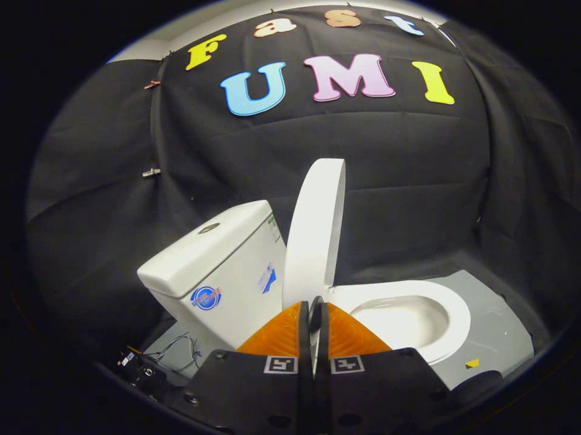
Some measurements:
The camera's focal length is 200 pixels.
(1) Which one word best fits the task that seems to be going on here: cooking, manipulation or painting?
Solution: Manipulation
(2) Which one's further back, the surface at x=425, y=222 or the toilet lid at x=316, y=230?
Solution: the surface at x=425, y=222
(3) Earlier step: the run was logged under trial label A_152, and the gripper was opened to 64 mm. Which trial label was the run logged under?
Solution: The run was logged under trial label A_152.
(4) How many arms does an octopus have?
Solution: An octopus has eight arms.
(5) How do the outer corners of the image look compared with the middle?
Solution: Much darker, nearly black
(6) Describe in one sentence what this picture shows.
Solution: A gripper with orange fingers is in front of a white toilet with its lid raised, with black cloth and colorful letters behind it.
